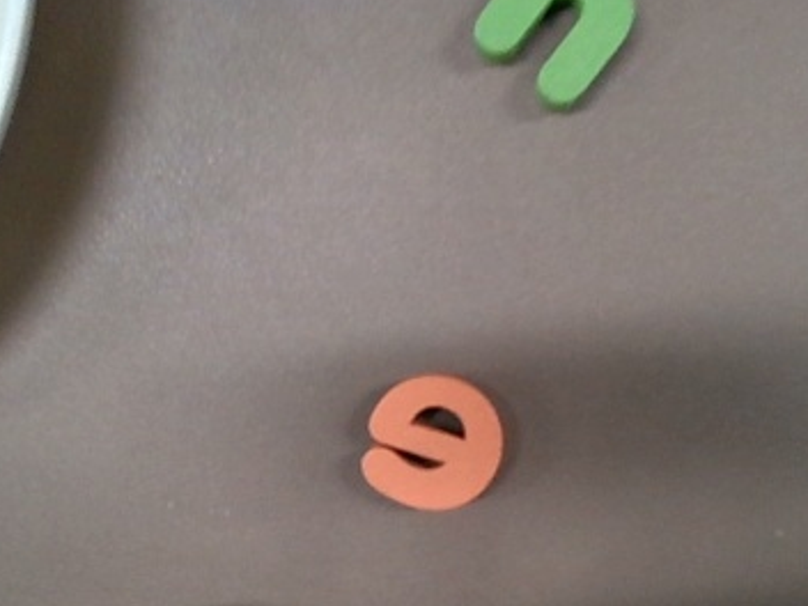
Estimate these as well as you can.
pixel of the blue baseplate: Not in the image.
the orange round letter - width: 0.026 m.
